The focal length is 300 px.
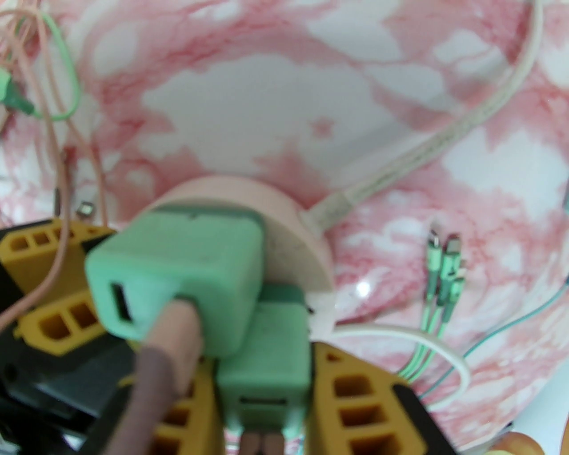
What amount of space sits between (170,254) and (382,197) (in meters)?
0.095

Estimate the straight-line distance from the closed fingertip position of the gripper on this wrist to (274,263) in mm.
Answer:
34

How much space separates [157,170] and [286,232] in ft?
0.233

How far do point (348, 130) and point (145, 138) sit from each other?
0.089 meters

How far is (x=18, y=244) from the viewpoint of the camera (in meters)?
0.089

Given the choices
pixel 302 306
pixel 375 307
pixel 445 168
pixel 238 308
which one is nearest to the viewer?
pixel 238 308

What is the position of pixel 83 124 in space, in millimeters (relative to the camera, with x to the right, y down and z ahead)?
(-94, -47, 124)

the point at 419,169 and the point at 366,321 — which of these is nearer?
the point at 419,169

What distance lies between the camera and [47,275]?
0.311 feet

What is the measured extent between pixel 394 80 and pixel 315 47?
3.5 cm

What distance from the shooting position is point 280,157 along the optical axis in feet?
0.401

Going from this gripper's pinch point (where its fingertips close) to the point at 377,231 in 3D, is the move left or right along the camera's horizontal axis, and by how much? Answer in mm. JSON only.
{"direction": "right", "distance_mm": 49}

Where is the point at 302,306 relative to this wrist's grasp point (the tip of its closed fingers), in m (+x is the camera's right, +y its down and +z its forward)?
(0.009, -0.020, 0.001)

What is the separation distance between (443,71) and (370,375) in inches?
4.75

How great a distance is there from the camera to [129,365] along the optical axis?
7.4cm

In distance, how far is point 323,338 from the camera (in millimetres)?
115

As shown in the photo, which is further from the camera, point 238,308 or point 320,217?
point 320,217

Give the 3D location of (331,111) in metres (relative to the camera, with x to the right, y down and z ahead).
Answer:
(0.026, -0.042, 0.113)

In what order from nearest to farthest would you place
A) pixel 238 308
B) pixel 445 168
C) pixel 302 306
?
pixel 238 308 → pixel 302 306 → pixel 445 168

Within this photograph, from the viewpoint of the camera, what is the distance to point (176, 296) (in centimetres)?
6.2

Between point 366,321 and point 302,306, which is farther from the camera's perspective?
point 366,321

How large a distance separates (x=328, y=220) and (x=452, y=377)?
7.39 inches

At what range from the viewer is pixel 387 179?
112 millimetres

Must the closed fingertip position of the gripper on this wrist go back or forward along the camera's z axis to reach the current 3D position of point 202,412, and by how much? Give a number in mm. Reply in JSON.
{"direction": "back", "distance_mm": 34}

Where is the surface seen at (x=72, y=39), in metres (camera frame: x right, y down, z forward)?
(-0.102, -0.092, 0.106)

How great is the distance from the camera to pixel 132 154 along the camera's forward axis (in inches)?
5.04

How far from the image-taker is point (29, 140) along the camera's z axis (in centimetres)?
13.0
